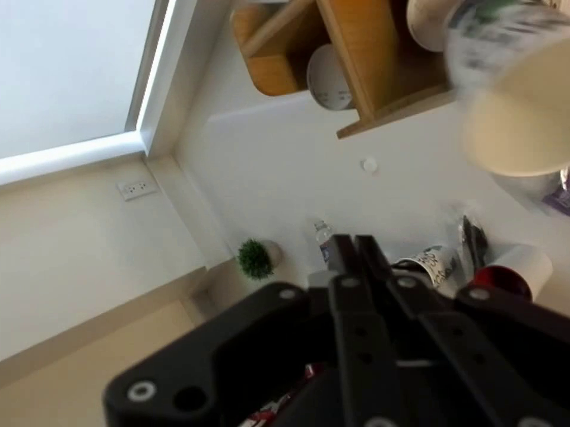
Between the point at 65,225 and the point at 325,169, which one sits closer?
the point at 325,169

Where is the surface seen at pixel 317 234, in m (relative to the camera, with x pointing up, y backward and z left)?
(-0.051, -1.054, -0.077)

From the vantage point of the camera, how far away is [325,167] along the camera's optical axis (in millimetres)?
1001

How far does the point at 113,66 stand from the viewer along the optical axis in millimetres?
1113

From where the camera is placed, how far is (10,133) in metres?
1.108

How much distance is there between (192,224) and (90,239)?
1.024 feet

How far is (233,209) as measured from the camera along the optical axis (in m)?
1.335

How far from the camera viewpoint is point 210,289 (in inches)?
61.83

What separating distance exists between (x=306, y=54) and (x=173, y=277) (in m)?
1.016

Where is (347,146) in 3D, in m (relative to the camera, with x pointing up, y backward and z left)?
(0.143, -0.937, -0.132)

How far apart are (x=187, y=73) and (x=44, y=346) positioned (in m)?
0.813

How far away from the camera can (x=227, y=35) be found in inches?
43.49

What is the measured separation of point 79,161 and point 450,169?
103.4 centimetres

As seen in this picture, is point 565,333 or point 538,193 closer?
point 565,333

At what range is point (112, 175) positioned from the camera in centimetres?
137.0

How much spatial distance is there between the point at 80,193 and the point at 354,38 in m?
1.185

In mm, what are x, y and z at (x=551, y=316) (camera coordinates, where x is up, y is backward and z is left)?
(-26, -112, -67)

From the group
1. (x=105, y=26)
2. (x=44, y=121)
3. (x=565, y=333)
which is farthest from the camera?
(x=44, y=121)

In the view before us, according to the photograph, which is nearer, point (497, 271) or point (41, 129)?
point (497, 271)

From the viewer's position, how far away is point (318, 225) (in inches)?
41.88

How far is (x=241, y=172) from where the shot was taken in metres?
1.246

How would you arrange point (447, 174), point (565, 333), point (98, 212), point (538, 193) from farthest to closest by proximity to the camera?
point (98, 212), point (447, 174), point (538, 193), point (565, 333)

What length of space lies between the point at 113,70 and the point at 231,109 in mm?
322
